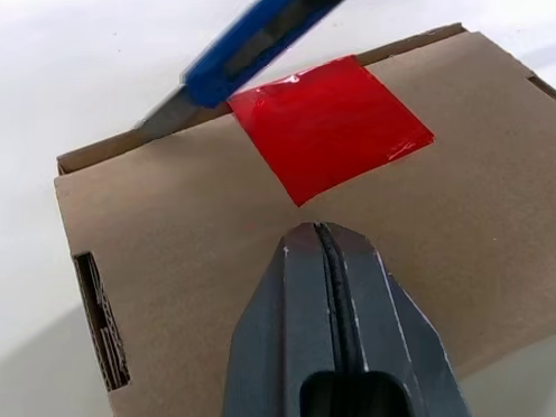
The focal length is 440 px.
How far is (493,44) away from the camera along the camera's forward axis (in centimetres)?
15.3

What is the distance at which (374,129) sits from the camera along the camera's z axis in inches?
5.12

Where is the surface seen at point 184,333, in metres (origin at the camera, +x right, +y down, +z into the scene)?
(-0.020, 0.027, 0.094)

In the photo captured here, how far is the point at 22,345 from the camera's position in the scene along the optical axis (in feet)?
0.52

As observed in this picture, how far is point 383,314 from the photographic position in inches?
2.58

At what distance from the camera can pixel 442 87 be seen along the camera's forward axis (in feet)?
0.47

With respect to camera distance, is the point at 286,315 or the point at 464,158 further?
the point at 464,158

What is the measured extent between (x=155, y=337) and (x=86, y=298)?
2.2cm

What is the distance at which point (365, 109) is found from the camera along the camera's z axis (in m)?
0.14

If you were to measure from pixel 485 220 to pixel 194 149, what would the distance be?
0.266ft

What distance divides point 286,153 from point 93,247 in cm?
5.7

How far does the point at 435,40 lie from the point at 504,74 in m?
0.03

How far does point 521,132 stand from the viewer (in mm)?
126

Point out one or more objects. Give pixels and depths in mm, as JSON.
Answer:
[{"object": "blue cutter", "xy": [265, 25], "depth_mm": 119}]

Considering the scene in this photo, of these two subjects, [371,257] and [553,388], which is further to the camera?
[553,388]

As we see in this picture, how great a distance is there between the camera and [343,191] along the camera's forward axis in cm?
11.7

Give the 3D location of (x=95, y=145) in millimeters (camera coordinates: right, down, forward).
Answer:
(-54, -19, 131)

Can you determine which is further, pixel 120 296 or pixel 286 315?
pixel 120 296
